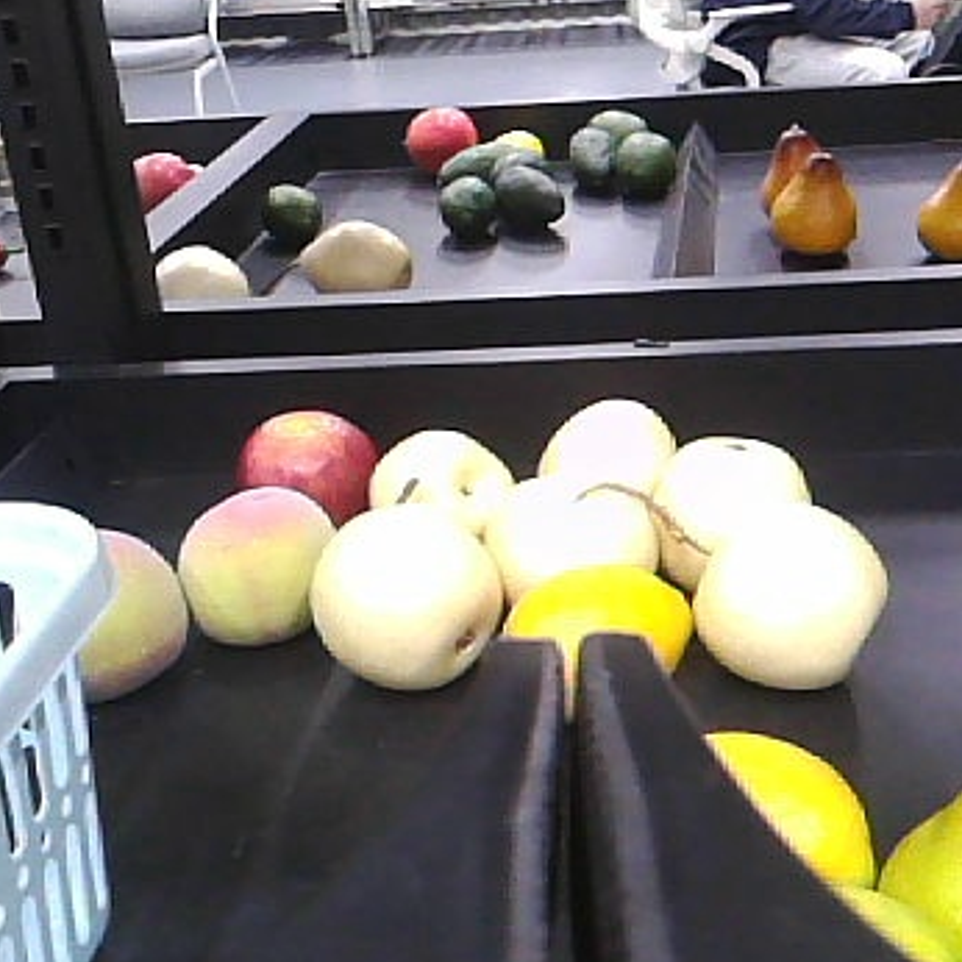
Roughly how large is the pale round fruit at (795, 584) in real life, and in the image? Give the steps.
Actual size ≈ 7.9 cm
Edges: (748, 679), (830, 515)
Apparent size = √((830 - 748)² + (679 - 515)²) = 183 px
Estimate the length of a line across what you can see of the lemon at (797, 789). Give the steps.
Actual size ≈ 6.2 cm
Edges: (751, 732), (871, 881)
Apparent size = √((871 - 751)² + (881 - 732)²) = 191 px
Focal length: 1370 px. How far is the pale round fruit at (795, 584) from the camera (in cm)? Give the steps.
Distance from the camera = focal length × actual size / apparent size = 1370 × 7.9 / 183 = 59.1 cm
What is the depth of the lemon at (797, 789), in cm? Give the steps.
Distance from the camera = focal length × actual size / apparent size = 1370 × 6.2 / 191 = 44.5 cm
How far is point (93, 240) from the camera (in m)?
0.852
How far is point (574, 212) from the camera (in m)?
1.386
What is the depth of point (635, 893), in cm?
7.9
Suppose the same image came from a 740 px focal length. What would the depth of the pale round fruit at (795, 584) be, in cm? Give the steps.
Distance from the camera = focal length × actual size / apparent size = 740 × 7.9 / 183 = 31.9 cm
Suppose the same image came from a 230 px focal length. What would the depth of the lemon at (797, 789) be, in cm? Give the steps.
Distance from the camera = focal length × actual size / apparent size = 230 × 6.2 / 191 = 7.5 cm
